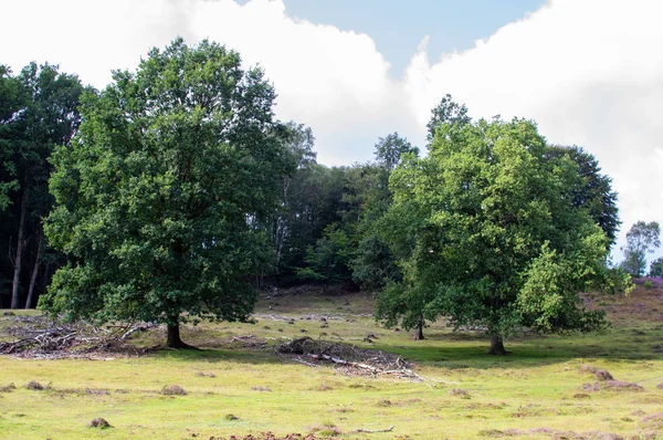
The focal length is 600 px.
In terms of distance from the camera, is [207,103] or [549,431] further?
[207,103]

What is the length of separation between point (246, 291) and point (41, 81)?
132ft

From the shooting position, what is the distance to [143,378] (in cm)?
2397

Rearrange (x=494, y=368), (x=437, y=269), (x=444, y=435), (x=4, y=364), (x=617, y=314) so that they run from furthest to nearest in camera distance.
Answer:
1. (x=617, y=314)
2. (x=437, y=269)
3. (x=494, y=368)
4. (x=4, y=364)
5. (x=444, y=435)

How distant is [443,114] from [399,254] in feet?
82.4

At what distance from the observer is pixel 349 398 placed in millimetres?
20828

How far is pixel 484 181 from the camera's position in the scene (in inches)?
1458

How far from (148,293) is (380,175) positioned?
51340mm

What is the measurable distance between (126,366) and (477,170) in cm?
2282

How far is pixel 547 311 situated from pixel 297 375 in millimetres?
14428

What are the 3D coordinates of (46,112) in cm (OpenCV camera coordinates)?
(-2864, -1084, 6059)

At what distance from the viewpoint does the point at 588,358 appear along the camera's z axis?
34969 millimetres

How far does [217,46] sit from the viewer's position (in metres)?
37.5

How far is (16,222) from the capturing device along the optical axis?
62312 millimetres

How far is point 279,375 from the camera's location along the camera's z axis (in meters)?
26.6

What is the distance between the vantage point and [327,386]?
78.2 feet

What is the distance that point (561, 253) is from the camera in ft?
113

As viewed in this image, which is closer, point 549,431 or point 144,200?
point 549,431

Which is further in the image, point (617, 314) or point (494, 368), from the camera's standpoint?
point (617, 314)

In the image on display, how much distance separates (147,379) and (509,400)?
13.7 m

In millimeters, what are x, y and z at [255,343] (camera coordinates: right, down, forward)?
(-4856, 7904, 38625)

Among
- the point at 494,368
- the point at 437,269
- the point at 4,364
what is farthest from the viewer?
the point at 437,269

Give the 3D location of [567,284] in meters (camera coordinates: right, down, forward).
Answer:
(13.46, 3.69, 34.34)
